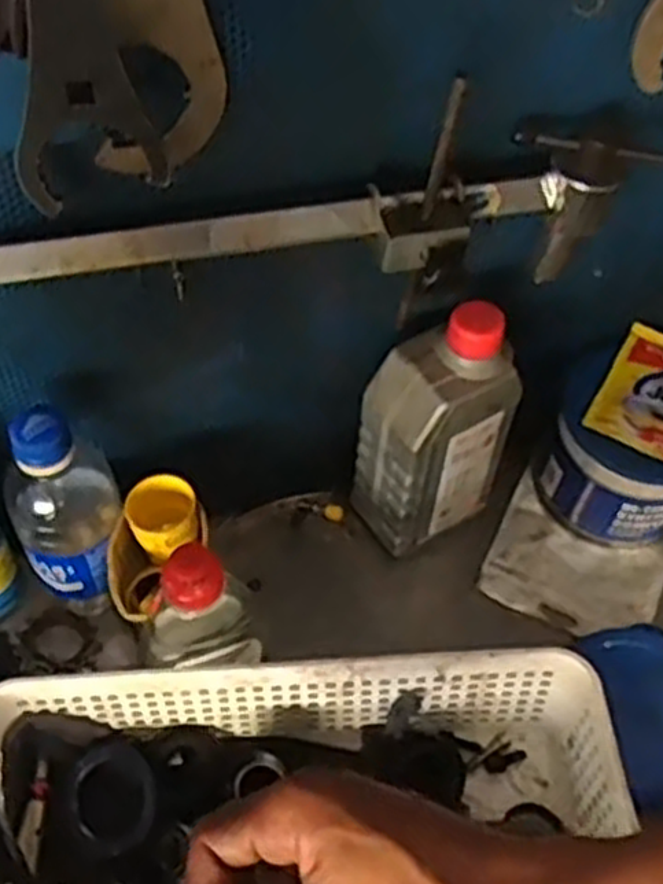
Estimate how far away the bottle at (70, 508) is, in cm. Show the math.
Opposite edges: (62, 413), (48, 590)
Physical size ≈ 10.2 cm
Size in pixels = √((62 - 48)² + (590 - 413)²) = 178 px
Focal length ≈ 970 px
Depth = focal length × physical size / size in pixels = 970 × 10.2 / 178 = 55.6 cm
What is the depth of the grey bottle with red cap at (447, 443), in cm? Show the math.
Opposite edges: (476, 300), (394, 556)
Physical size ≈ 16.5 cm
Size in pixels = √((476 - 394)² + (556 - 300)²) = 269 px
Depth = focal length × physical size / size in pixels = 970 × 16.5 / 269 = 59.5 cm
